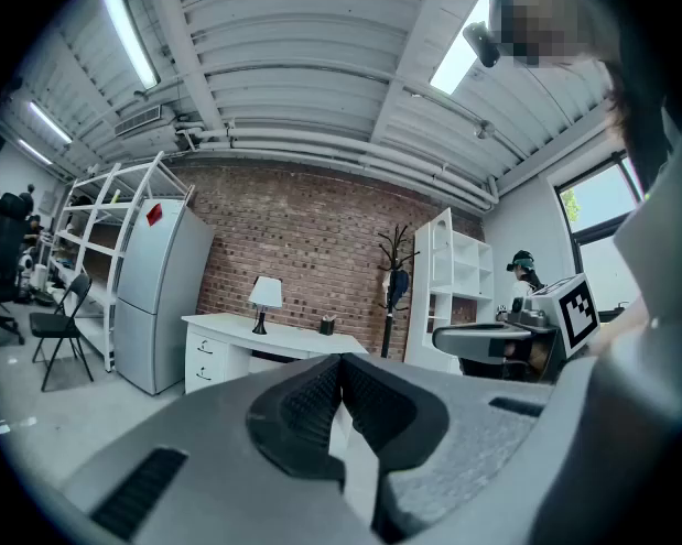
The picture puts point column 434, row 271 at a depth of 1.4 metres.
The camera sees point column 358, row 347 at a depth of 1.1 metres.
Point column 399, row 218 lies at a distance from point column 358, row 347 of about 1.4 metres.
From the lens, point column 273, row 126 is about 1.5 metres away.
The range from the camera to point column 322, row 132 is 1.6 metres.
The depth of point column 202, row 204 is 1.5 metres.
The direct distance between point column 322, row 132 and point column 202, row 204 works out to 1.6 metres.
The scene depth at point column 399, row 218 is 1.8 metres.
